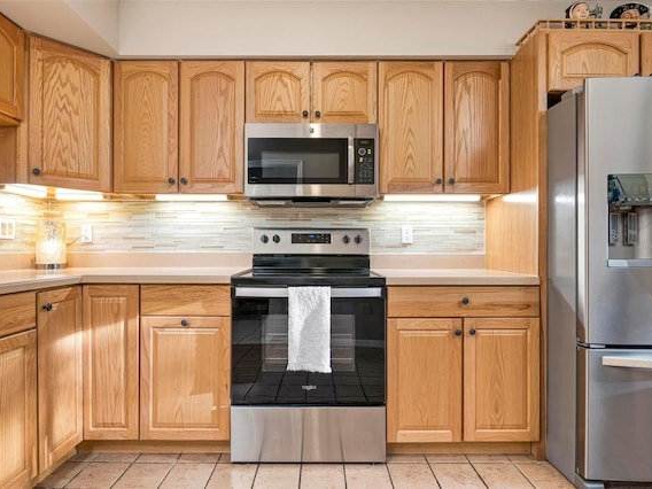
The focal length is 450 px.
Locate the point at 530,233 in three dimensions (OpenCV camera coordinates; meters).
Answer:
(0.98, -0.05, 2.19)

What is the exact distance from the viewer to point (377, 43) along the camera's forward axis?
240 cm

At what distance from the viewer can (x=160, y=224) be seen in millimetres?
2671

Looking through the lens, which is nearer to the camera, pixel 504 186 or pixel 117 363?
pixel 117 363

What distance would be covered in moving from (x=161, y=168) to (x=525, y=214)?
1885 millimetres

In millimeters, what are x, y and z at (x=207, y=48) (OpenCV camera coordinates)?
(-626, -1030, 2358)

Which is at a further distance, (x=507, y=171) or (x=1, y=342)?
(x=507, y=171)

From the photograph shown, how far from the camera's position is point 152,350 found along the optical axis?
208 cm

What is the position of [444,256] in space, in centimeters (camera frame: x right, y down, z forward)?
(71, 7, 273)

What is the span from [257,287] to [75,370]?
902 millimetres

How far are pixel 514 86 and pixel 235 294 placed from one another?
178 centimetres

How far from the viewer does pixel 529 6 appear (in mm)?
2431

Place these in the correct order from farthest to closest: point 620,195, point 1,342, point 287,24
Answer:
point 287,24 → point 620,195 → point 1,342

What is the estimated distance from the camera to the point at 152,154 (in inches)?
94.2

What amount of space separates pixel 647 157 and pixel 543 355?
942mm

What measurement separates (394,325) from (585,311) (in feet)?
2.57

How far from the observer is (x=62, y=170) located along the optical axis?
7.16 ft

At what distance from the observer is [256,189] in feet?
7.75

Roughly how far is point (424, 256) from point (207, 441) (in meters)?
1.56

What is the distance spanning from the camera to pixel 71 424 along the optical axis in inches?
78.0

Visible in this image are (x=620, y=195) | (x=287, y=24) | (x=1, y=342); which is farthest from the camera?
(x=287, y=24)

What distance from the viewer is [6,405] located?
5.16 feet
